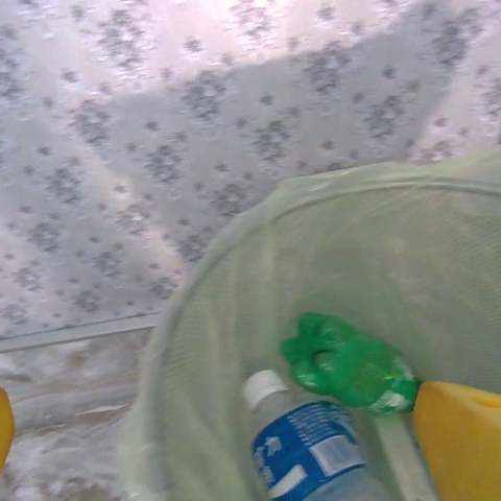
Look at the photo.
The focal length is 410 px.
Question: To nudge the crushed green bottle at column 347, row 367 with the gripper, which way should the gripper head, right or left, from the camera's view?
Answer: Right.

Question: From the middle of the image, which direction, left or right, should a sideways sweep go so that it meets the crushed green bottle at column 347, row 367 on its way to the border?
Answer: Right.

